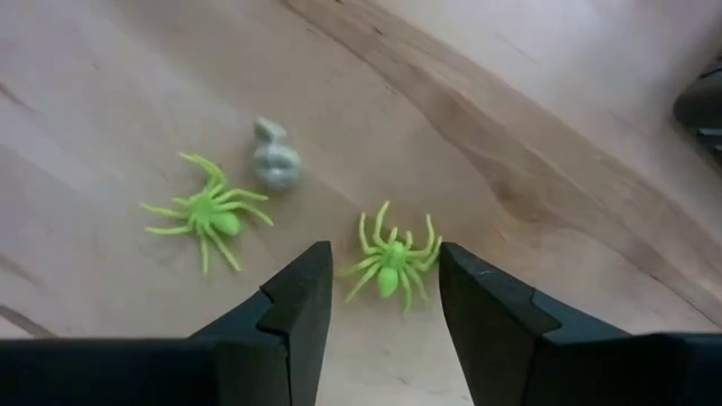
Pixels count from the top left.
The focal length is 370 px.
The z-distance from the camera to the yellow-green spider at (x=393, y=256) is 10.9 cm.
